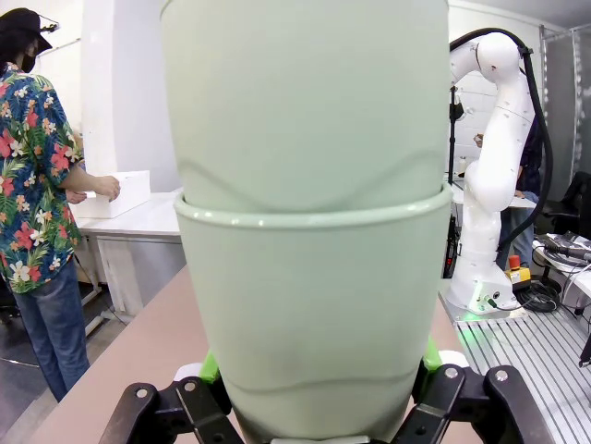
what is distance of the point at (121, 72) to the camera
Give it in cm. Answer: 170 cm.
What is the depth value of the basket at pixel (132, 193), in cm? Answer: 144 cm.
What distance is the point at (92, 290) from the camera at, in cm? Answer: 244 cm.
Depth to the point at (31, 218), please. Give it in cm. Answer: 76 cm.
